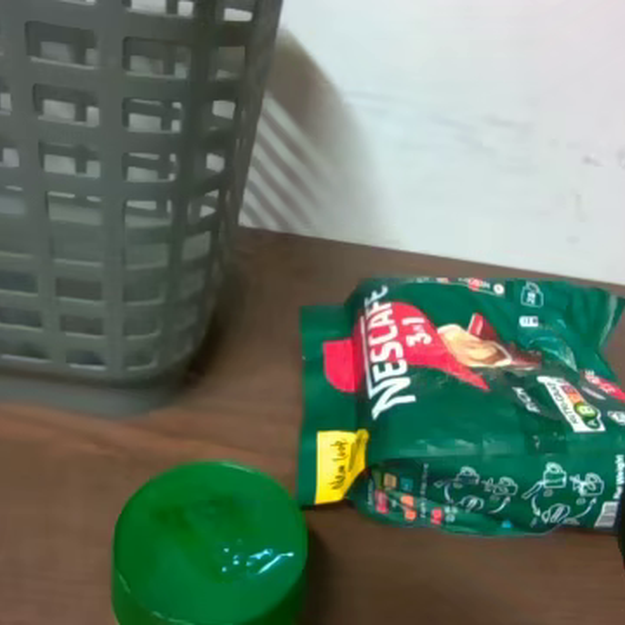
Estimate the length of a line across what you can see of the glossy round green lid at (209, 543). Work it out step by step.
True size ≈ 6.3 cm
Opposite edges: (115, 543), (306, 543)
Size in the image = 306 - 115 = 191 px
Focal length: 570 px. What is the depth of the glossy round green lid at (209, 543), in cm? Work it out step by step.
Distance = focal length × true size / size in the image = 570 × 6.3 / 191 = 18.8 cm
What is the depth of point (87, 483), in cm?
30.1
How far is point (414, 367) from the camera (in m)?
0.327
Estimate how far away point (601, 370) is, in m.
0.388
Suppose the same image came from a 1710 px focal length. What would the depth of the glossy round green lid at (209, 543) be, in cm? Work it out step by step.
Distance = focal length × true size / size in the image = 1710 × 6.3 / 191 = 56.4 cm
